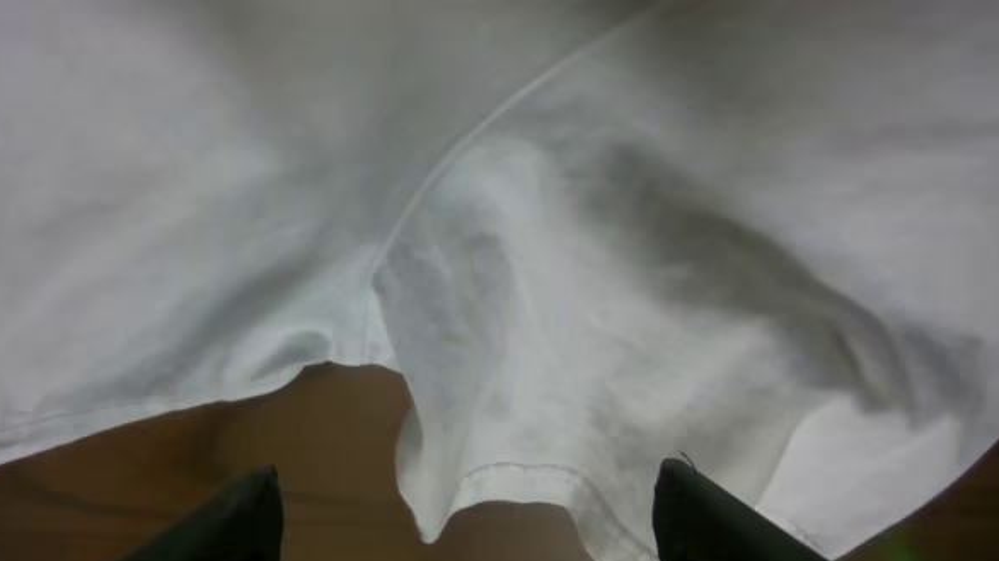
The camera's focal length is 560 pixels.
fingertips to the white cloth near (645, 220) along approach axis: 4 centimeters.
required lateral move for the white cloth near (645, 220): Right.
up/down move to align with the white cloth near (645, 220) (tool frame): Up 4 centimeters.
